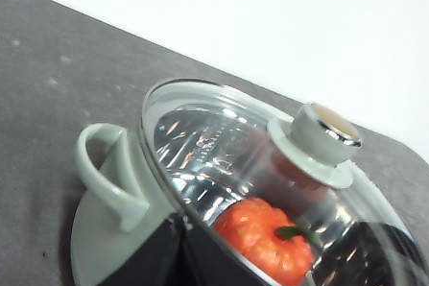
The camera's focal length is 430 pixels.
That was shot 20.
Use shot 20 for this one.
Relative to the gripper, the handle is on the left.
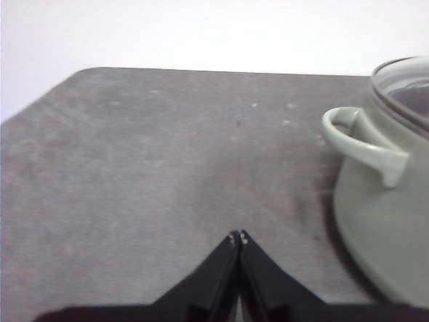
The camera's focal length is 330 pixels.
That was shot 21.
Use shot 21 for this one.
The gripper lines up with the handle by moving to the right.
